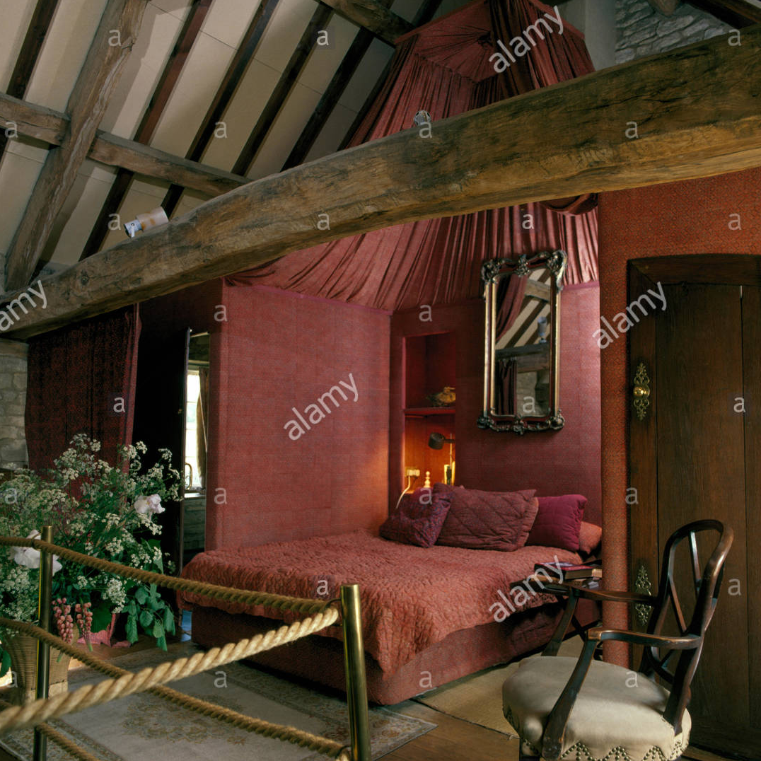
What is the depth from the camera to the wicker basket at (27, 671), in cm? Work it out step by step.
Edge pixels: (24, 634), (24, 702)
Physical size across the line of sight ≈ 24.9 cm
Size in the image = 702 - 634 = 68 px
Focal length ≈ 650 px
Distance = focal length * physical size / size in the image = 650 * 24.9 / 68 = 238.0 cm
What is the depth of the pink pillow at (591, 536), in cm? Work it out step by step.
Edge pixels: (588, 522), (588, 555)
Physical size across the line of sight ≈ 21.7 cm
Size in the image = 555 - 522 = 33 px
Distance = focal length * physical size / size in the image = 650 * 21.7 / 33 = 427.4 cm
